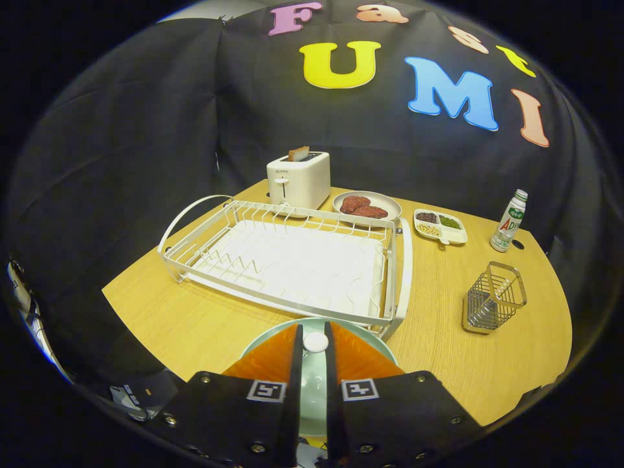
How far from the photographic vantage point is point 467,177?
0.594 meters

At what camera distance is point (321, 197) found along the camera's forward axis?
622mm

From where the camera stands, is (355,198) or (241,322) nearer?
(241,322)

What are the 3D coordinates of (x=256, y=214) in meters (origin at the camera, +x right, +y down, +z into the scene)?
(-0.164, -0.066, 0.612)

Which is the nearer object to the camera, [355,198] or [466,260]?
[466,260]

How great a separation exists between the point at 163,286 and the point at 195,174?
2.198ft

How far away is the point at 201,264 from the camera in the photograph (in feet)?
1.366

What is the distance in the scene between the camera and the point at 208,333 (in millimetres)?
267

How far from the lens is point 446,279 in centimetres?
35.8

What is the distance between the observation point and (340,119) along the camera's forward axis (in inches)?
25.89

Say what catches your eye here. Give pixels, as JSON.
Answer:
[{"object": "small white spoon", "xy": [316, 342]}, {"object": "white wire dish rack", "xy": [292, 260]}, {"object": "pale green round plate", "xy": [312, 389]}]

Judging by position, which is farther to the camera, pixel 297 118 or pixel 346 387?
pixel 297 118

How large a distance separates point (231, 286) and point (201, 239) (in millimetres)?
282

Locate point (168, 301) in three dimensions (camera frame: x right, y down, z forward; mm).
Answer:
(-276, 143, 321)

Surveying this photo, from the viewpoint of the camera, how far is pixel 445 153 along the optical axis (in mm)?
585

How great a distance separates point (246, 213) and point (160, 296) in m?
0.375

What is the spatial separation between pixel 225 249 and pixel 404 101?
0.765 metres

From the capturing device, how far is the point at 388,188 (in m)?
0.737
